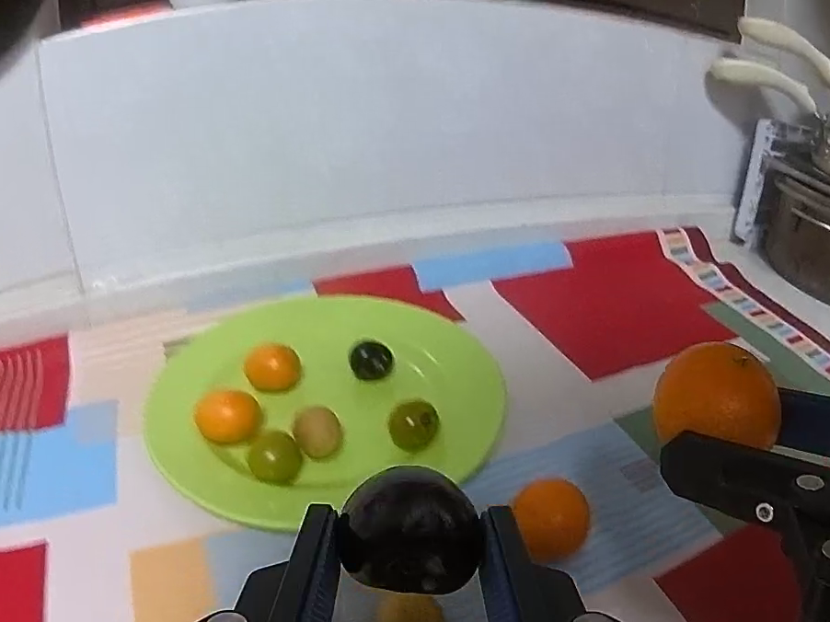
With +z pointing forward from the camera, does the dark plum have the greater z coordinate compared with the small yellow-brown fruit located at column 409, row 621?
no
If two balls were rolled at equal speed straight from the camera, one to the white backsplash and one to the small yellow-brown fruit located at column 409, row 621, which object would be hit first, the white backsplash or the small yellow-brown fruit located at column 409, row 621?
the small yellow-brown fruit
